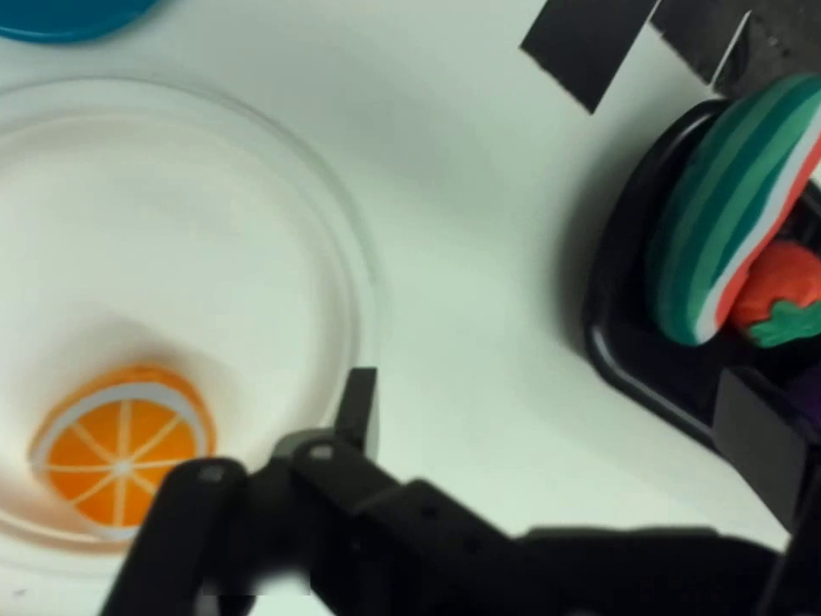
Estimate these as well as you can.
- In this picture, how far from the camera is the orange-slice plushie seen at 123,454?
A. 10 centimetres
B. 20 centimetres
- B
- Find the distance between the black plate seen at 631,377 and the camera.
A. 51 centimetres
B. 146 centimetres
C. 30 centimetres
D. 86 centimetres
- C
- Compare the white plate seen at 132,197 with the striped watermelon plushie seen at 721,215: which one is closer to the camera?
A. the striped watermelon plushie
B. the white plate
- B
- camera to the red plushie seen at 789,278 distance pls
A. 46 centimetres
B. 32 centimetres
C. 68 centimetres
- B
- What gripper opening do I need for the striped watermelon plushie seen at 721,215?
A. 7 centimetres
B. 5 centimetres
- B
